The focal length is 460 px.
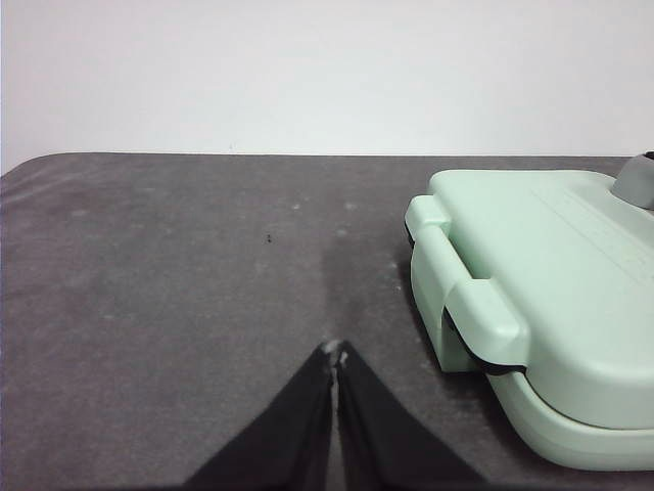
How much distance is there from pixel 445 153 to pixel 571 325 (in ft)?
1.81

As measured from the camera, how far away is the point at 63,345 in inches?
12.68

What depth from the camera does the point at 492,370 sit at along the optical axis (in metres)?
0.23

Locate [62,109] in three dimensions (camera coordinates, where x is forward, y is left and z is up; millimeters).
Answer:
(655, 382, 191)

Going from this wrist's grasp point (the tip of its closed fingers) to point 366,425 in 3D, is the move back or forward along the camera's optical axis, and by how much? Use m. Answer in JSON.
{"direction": "back", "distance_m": 0.043}

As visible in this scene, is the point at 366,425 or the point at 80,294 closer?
the point at 366,425

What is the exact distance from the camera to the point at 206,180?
61.1 cm

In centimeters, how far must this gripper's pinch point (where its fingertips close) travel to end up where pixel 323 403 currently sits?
2.6

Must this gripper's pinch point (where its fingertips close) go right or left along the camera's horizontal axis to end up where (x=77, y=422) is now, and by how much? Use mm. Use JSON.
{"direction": "left", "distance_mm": 148}

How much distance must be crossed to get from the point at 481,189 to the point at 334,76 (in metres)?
0.38

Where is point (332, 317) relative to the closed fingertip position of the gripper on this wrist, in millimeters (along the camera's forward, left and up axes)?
(235, 3, -26)

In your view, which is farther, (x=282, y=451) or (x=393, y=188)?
(x=393, y=188)

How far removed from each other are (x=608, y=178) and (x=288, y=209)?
319mm

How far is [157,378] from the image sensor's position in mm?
296

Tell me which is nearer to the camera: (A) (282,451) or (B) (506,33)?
(A) (282,451)

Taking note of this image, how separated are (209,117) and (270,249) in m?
0.32

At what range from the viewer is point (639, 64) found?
27.22 inches

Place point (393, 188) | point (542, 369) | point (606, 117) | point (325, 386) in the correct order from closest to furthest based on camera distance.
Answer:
point (325, 386) → point (542, 369) → point (393, 188) → point (606, 117)

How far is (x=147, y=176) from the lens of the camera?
61.8cm

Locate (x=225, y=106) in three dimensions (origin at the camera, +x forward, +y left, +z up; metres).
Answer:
(0.673, 0.158, 0.201)

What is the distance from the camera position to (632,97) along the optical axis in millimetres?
715

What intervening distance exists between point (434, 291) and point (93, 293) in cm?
27.1

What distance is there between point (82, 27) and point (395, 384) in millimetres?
610

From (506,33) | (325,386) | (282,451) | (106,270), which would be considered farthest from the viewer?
(506,33)

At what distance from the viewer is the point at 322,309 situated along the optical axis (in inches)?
14.47

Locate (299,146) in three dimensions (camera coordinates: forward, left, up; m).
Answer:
(0.710, 0.053, 0.152)

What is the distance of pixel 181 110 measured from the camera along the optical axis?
0.67m
